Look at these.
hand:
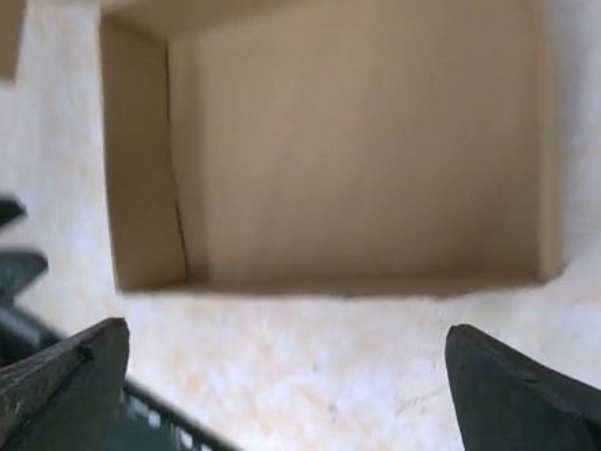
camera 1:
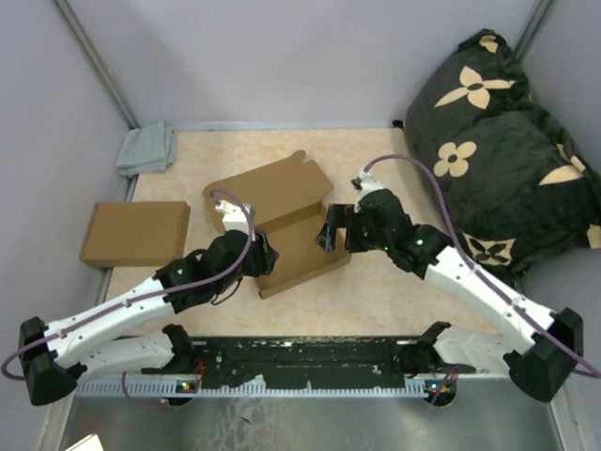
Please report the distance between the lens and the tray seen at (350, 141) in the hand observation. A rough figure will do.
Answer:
0.34 metres
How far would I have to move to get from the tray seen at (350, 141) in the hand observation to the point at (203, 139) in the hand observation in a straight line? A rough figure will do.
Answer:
0.11 metres
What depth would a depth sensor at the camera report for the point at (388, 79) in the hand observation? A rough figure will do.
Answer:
0.32 metres
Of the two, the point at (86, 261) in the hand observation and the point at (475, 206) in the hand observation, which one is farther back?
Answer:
The point at (86, 261) in the hand observation
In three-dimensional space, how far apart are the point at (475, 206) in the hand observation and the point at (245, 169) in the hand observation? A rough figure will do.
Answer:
0.16 metres
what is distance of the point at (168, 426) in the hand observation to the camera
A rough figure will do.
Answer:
0.41 metres
